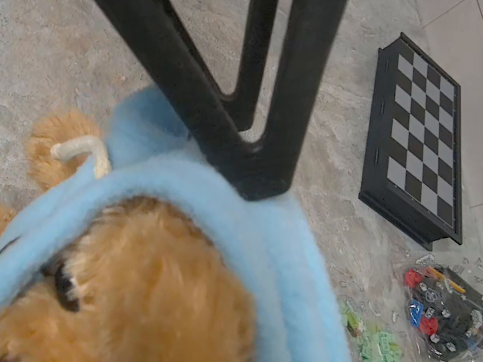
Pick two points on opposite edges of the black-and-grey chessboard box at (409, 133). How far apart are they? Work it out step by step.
Real size ≈ 25.9 cm
Opposite edges: (408, 38), (411, 236)
Size in pixels = √((411 − 408)² + (236 − 38)²) = 198 px
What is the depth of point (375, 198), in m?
0.480
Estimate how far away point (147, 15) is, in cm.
8.0
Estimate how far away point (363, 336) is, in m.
0.416
